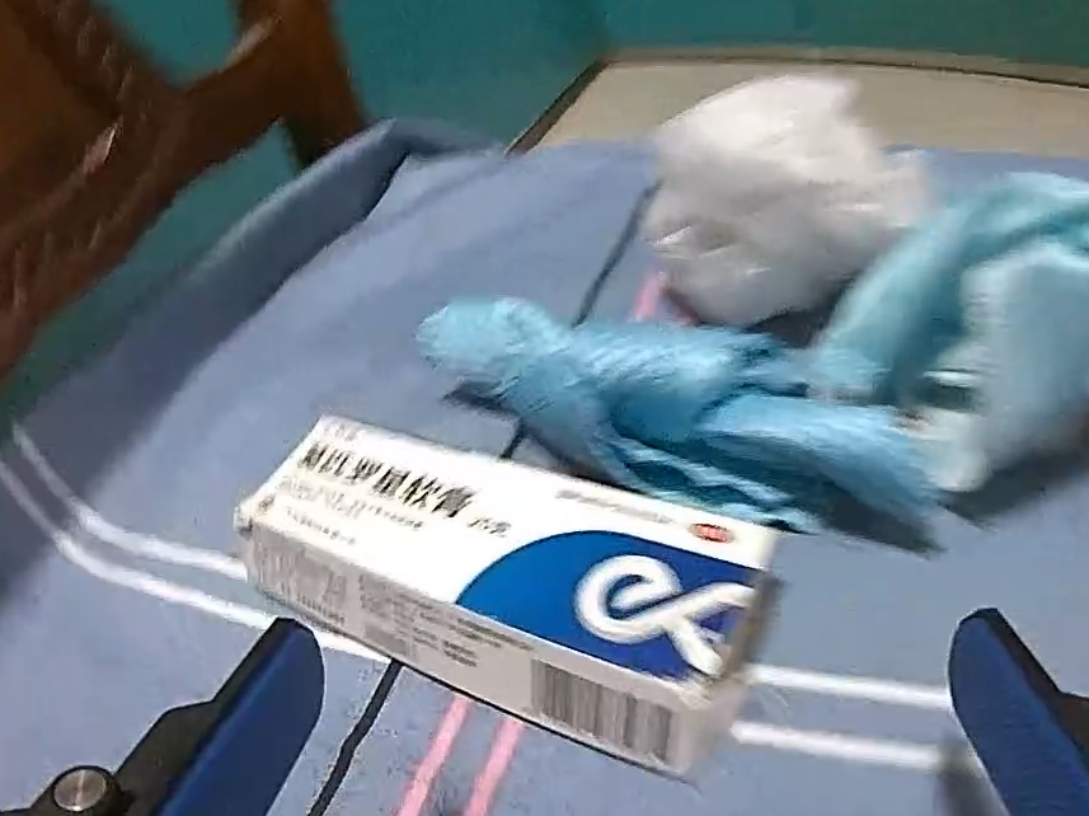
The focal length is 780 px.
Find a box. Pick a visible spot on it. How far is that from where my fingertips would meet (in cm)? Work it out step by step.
Where the fingertips would meet: at (647, 619), depth ≈ 12.9 cm
Box: at (599, 613), depth ≈ 14.7 cm
Forward = object depth - fingertip depth = 14.7 - 12.9 = 1.8 cm
Right of the fingertips ≈ -0.9 cm
Down from the fingertips ≈ 0.4 cm
Total distance = √(forward² + right² + down²) = √(1.8² + (-0.9)² + 0.4²) = 2.1 cm
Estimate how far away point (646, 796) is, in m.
0.137
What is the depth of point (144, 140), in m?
0.233
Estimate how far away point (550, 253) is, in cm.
27.9
